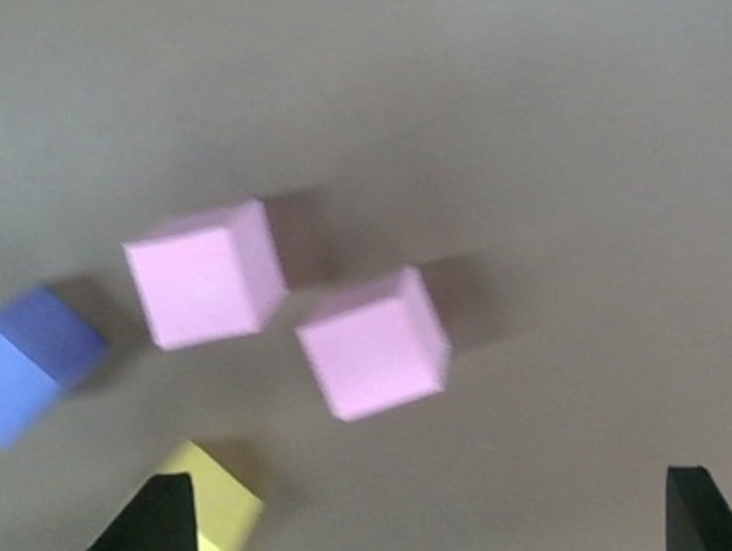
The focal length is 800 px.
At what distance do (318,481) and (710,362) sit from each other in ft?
0.895

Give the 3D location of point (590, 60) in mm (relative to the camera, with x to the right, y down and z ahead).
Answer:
(129, -123, 438)

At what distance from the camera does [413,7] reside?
1.468 feet

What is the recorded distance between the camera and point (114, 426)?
1.900 ft

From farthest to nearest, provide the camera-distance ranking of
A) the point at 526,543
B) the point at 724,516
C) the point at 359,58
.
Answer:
the point at 526,543 > the point at 359,58 > the point at 724,516

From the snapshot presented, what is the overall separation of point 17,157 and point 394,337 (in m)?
0.265

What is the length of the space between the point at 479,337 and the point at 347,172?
134mm

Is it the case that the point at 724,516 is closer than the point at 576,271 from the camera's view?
Yes

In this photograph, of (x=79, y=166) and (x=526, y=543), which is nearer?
(x=79, y=166)

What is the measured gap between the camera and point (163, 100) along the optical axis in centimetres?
49.5

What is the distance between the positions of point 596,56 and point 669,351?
7.55 inches

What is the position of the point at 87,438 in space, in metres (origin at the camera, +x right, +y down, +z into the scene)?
(-0.185, 0.108, 0.586)

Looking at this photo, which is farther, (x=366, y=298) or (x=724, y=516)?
(x=366, y=298)

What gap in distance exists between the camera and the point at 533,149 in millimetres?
463

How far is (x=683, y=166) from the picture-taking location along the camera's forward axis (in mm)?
449

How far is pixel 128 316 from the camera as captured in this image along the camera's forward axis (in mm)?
550

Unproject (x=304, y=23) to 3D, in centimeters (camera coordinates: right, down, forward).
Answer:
(-3.6, -14.7, 46.3)

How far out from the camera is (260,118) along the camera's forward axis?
48.8cm

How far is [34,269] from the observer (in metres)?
0.551

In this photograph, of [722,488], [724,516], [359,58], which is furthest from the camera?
[722,488]

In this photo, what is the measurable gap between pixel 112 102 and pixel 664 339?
37.1 centimetres

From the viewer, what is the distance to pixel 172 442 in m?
0.576

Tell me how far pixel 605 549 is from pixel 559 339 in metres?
0.159
